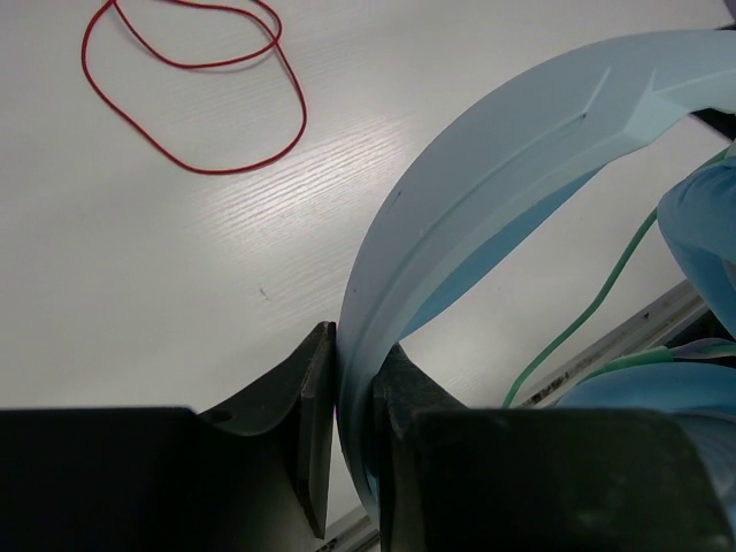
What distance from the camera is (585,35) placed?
0.493 m

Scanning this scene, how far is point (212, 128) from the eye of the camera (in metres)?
0.375

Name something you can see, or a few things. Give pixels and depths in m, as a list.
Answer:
- wide blue headband (518,150): 0.085 m

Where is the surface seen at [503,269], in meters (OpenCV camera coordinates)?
(0.124, -0.012, 0.425)

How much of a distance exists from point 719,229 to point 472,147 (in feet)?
0.266

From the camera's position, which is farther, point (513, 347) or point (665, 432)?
point (513, 347)

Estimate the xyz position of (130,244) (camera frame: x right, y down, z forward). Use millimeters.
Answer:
(-186, -29, 346)

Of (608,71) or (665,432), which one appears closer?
(665,432)

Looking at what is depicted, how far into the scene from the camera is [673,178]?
495 mm

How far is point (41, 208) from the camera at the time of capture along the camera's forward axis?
33.3 cm

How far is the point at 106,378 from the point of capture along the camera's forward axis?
12.93 inches

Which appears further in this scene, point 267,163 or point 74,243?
point 267,163

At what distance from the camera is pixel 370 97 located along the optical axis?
1.365 ft

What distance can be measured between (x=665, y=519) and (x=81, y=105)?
43.5 cm

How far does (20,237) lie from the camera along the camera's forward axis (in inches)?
12.87

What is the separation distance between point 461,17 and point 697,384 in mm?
417

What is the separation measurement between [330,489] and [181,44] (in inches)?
15.35

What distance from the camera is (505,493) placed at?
0.099 feet
